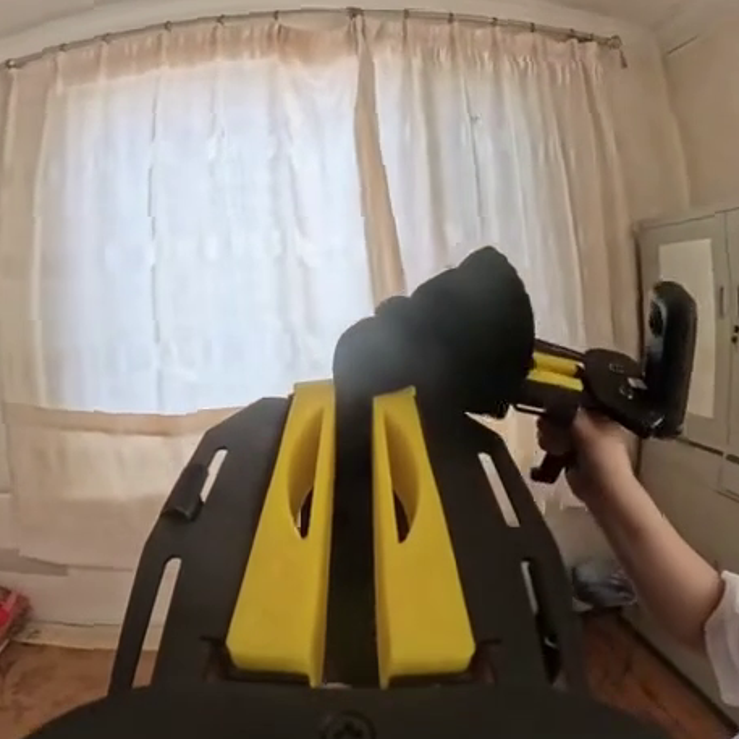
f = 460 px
The point at (623, 257) from the point at (120, 225), distance? [m]

3.21

is the camera less than 1.4 meters away from the point at (631, 29)
Return a boolean.

false

Work out how far the point at (28, 319) is from the camera's viewpoint. [m]

2.38

Compute the depth of the point at (20, 57) in camera coordinates. [m]

2.18

What is the depth value of the point at (330, 264)? [m]

2.61

How far off is the point at (623, 257) from whoever took this picture? [m]

2.71

the depth at the point at (170, 110)? [m]

2.41

Would you say the point at (120, 225) sits under 2 meters away from the camera? Return a boolean.

false

